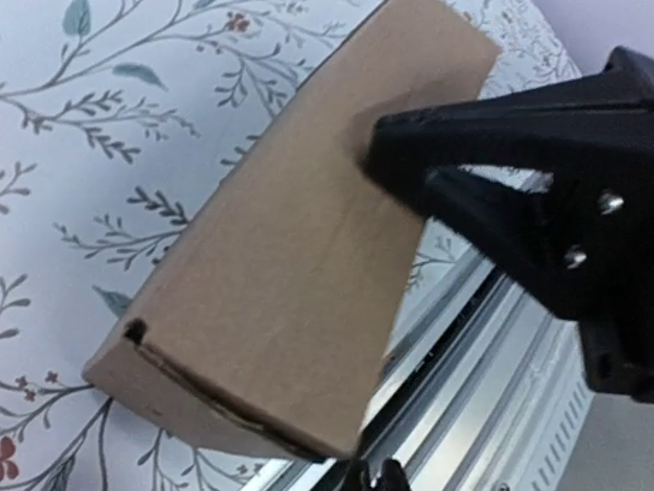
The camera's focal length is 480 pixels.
Along the camera's viewing axis, pixel (449, 222) is 13.1 centimeters out.
Relative to the camera, pixel (617, 10) sits at a depth of 53.7 centimeters.
Pixel (508, 71) sits 42.7 centimeters from the camera.
